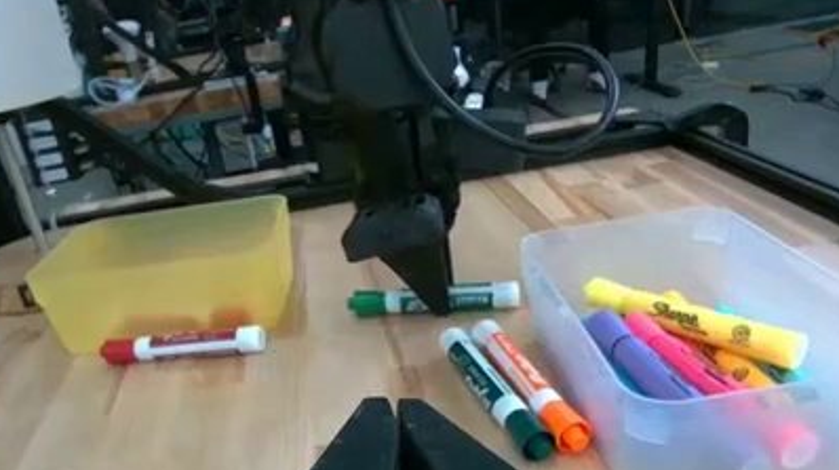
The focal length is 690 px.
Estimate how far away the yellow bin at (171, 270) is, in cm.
49.6
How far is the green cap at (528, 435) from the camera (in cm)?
33.3
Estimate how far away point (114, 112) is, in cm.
166.6
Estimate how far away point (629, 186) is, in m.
0.656
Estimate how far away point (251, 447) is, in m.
0.383
